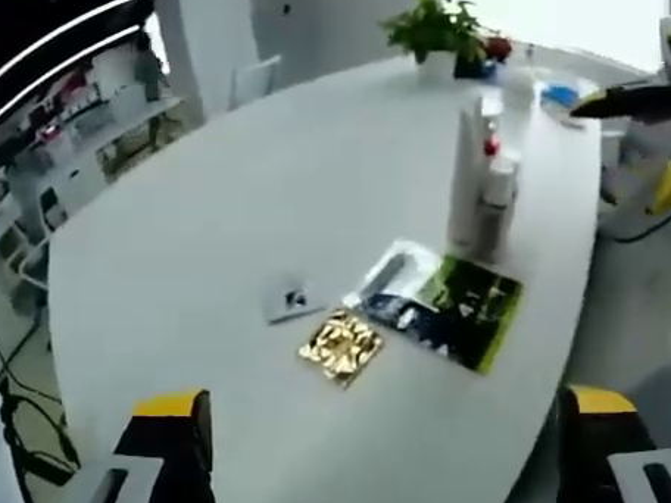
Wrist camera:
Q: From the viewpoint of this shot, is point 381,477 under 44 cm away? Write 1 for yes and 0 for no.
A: 1
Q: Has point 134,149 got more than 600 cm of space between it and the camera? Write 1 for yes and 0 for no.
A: 0
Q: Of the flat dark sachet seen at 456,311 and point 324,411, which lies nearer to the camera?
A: point 324,411
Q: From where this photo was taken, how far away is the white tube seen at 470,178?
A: roughly 25.9 cm
